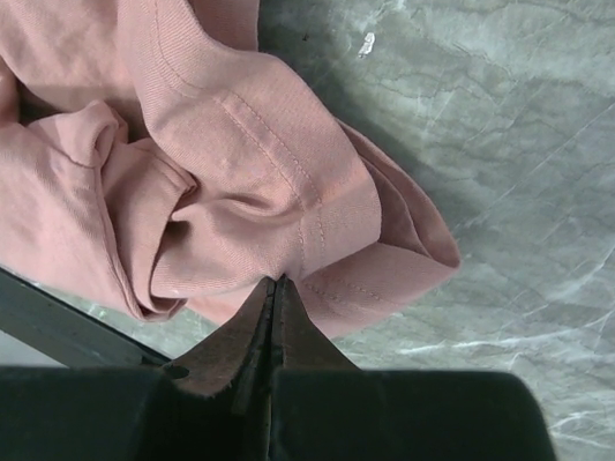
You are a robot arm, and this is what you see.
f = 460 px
Not the pixel distance, the real one: how far is the spot at pixel (217, 157) from the spot at pixel (542, 116) in inches?
Answer:
about 4.1 in
Not the pixel distance, the real one: how far is the spot at pixel (2, 155) from the spot at pixel (249, 340) in inches?
Answer:
about 5.8 in
Not the pixel distance, the real one: how far is the spot at pixel (122, 134) from the spot at pixel (264, 16) in inches?
Answer:
about 2.9 in
